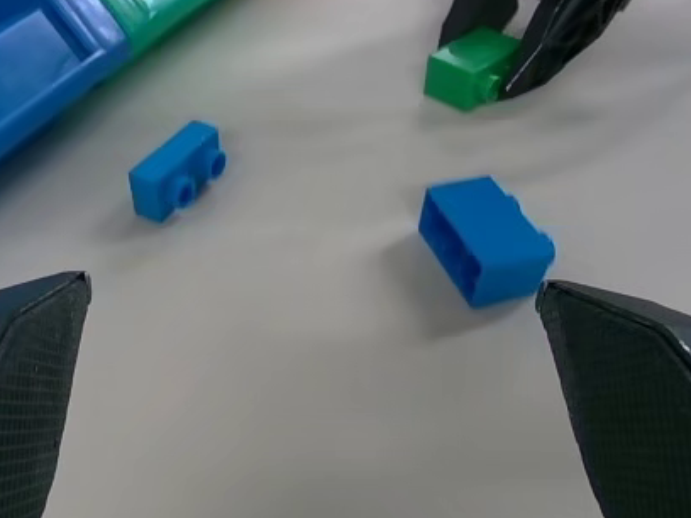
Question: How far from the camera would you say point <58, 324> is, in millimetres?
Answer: 84 mm.

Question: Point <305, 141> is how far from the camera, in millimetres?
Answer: 234 mm.

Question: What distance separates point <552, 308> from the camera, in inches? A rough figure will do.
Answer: 4 in.

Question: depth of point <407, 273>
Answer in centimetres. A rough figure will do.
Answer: 19 cm.

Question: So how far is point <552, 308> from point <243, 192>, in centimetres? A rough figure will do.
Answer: 13 cm.

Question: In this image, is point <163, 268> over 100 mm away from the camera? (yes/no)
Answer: Yes.

